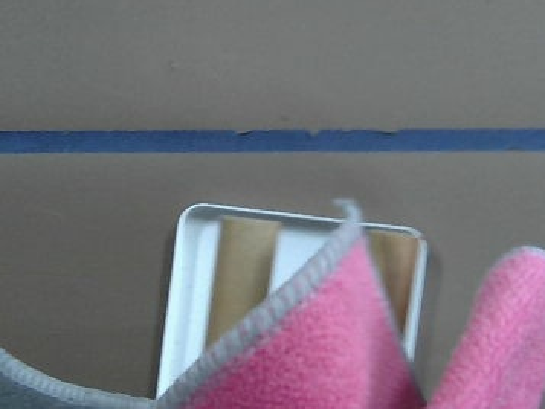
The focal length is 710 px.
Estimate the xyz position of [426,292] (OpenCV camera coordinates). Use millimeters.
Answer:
(67, 38, 309)

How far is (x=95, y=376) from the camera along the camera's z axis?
31.0cm

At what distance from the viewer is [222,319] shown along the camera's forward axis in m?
0.305

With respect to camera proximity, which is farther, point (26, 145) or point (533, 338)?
point (26, 145)

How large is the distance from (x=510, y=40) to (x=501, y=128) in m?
0.038

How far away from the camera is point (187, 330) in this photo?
1.013ft

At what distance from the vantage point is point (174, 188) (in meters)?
0.311

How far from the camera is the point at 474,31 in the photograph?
1.019 feet

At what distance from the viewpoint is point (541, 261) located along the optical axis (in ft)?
0.446

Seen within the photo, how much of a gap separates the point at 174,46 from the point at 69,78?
48 millimetres

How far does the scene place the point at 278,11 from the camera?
0.312 meters

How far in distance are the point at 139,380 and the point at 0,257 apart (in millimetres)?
82

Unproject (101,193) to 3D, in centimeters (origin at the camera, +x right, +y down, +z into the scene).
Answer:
(-7.5, -0.5, 31.2)

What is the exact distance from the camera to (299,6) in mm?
312

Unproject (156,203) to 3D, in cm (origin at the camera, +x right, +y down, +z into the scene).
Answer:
(-5.1, 0.0, 31.1)

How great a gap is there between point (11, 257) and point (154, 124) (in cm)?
8.6

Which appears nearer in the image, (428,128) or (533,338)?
(533,338)

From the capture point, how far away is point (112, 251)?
1.020 feet

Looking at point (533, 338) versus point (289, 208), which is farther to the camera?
point (289, 208)

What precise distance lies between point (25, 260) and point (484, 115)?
0.689 feet

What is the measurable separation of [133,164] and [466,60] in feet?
0.495
